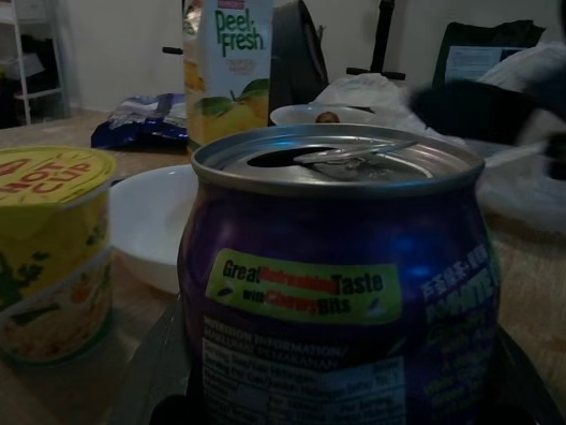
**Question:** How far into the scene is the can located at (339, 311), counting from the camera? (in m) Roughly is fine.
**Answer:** 0.06

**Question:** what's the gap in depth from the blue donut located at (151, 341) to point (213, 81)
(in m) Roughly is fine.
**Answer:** no blue donut in view

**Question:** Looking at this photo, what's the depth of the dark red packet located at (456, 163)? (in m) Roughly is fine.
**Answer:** not in this picture

